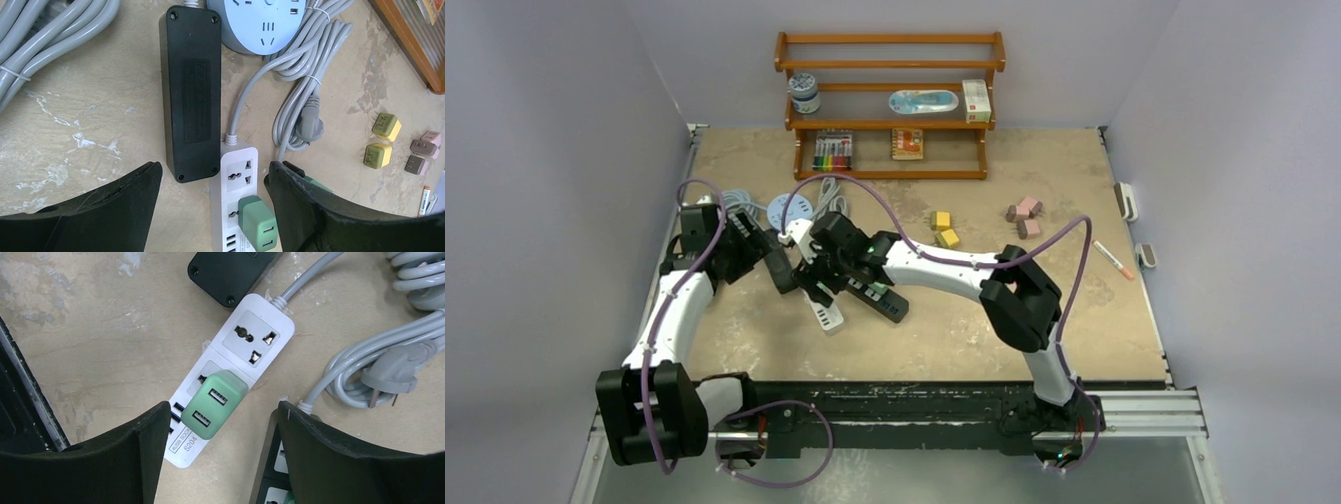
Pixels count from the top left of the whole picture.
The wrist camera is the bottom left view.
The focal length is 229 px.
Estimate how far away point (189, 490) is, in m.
0.24
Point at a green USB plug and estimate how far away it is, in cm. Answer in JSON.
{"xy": [214, 404], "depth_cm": 14.2}
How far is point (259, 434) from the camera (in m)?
0.22
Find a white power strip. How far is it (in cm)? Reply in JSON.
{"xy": [246, 339], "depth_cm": 18.0}
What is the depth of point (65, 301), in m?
0.22
